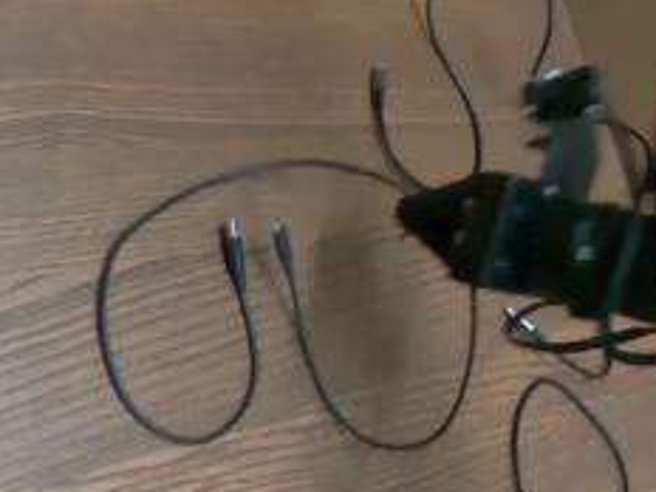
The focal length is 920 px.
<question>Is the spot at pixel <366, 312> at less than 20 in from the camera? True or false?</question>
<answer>False.</answer>
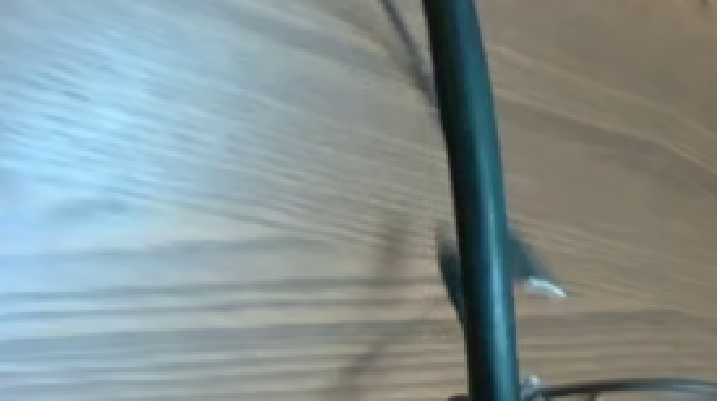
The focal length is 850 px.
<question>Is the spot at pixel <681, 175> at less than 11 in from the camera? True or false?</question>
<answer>False.</answer>
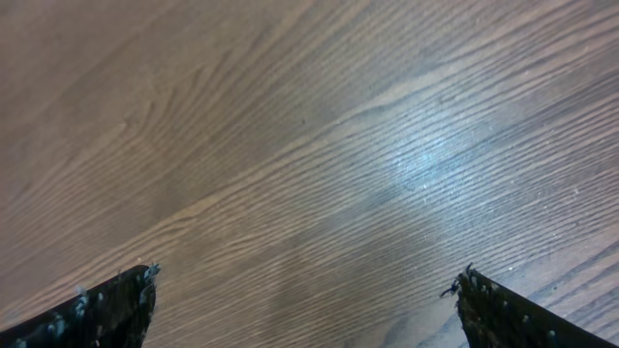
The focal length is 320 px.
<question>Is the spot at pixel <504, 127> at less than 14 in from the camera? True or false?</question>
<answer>True.</answer>
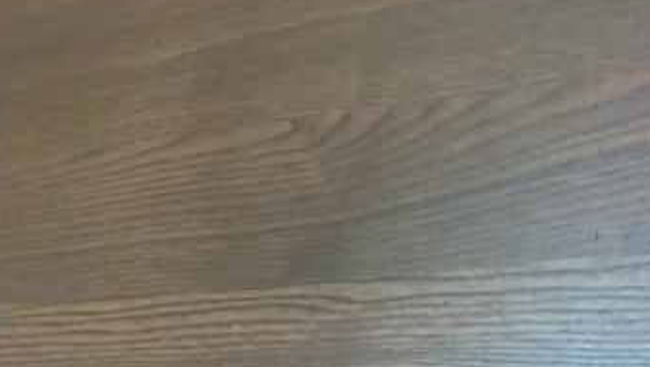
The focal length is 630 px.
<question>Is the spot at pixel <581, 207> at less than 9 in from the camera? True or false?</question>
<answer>False.</answer>
